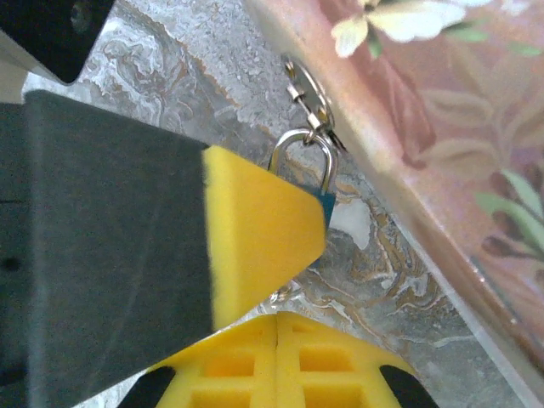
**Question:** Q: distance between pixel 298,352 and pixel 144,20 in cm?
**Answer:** ~23.3 cm

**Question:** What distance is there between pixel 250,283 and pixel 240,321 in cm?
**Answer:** ~9.1 cm

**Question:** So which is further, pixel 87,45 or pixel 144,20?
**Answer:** Pixel 144,20

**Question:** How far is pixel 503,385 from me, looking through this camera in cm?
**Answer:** ~11.3 cm

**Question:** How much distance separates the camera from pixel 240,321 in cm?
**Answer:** ~14.7 cm

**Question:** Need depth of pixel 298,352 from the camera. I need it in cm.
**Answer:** ~7.0 cm

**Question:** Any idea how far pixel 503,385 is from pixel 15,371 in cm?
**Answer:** ~13.9 cm

